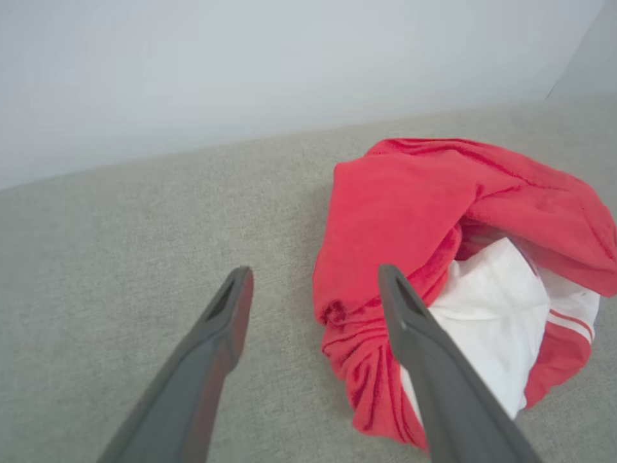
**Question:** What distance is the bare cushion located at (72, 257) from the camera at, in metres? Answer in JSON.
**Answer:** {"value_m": 0.271}

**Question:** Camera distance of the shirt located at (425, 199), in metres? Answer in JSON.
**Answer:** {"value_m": 0.181}

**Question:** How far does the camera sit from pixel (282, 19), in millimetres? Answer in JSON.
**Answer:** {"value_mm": 362}

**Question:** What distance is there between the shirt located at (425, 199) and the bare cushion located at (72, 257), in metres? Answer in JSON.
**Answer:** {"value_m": 0.285}

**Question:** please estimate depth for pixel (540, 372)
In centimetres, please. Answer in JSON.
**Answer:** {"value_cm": 18.5}

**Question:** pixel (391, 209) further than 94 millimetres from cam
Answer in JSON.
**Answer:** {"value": true}

